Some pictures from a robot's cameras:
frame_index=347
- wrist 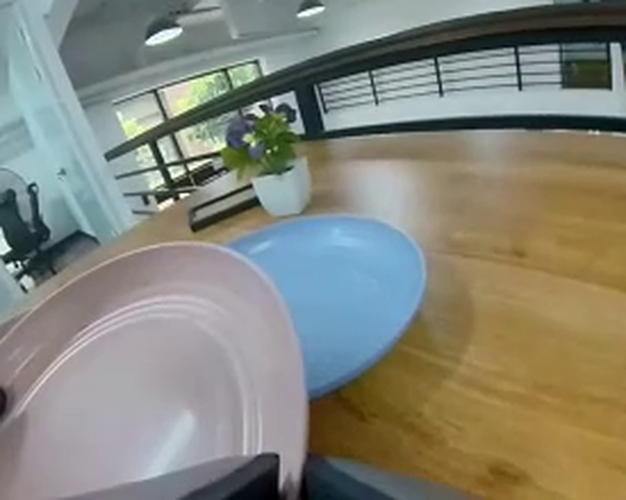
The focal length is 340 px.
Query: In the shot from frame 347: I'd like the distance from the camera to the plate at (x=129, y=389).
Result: Maybe 0.16 m.
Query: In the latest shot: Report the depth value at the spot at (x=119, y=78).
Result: I'd estimate 4.25 m.
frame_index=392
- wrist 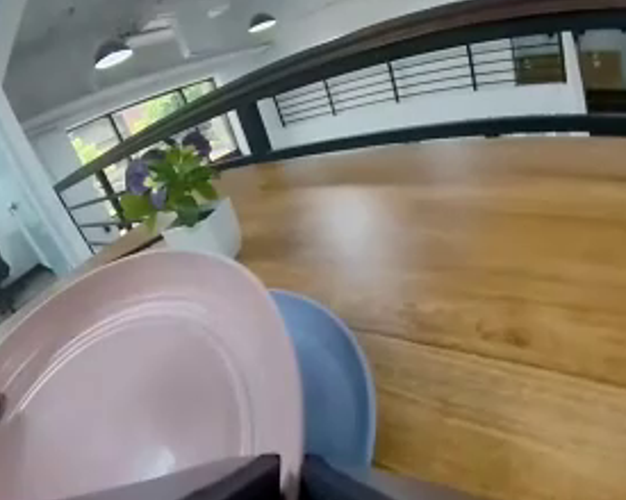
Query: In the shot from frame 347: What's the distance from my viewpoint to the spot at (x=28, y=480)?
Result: About 0.13 m from the camera.
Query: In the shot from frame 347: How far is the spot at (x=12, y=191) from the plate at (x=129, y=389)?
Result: Approximately 4.81 m.
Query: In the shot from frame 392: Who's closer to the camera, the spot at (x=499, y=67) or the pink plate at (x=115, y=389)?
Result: The nearer one is the pink plate at (x=115, y=389).
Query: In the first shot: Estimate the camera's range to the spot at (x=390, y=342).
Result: It's 0.19 m away.
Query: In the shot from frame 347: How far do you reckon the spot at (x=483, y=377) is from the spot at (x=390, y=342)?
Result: roughly 0.06 m
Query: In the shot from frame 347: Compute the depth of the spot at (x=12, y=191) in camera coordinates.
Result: The spot at (x=12, y=191) sits about 3.33 m away.
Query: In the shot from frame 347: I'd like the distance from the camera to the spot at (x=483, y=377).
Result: It's about 0.19 m away.
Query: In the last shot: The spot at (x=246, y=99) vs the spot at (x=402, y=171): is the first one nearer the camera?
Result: No.
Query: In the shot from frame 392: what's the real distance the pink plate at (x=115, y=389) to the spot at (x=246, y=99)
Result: I get 0.89 m.
